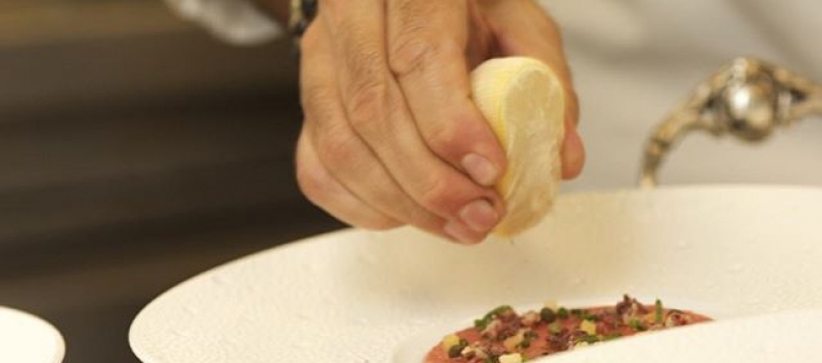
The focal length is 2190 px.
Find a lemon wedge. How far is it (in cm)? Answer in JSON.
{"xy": [523, 134], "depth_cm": 81.5}
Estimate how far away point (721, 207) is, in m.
0.914
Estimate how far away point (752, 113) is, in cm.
96.6
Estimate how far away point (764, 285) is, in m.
0.860
